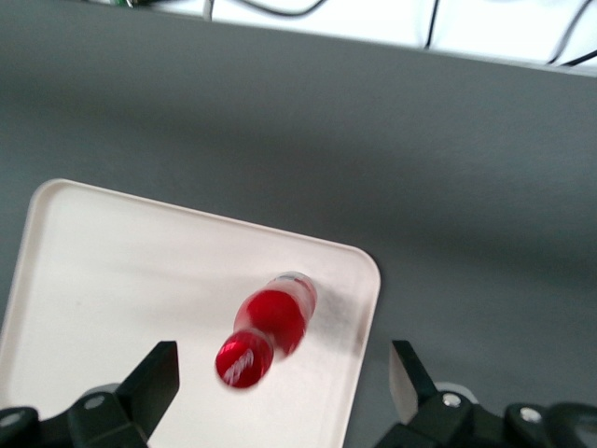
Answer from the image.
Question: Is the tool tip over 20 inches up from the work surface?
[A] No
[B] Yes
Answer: [A] No

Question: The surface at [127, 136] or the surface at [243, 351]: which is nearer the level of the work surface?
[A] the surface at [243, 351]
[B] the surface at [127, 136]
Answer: [B] the surface at [127, 136]

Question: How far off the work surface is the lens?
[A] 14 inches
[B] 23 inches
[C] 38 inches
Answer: [A] 14 inches

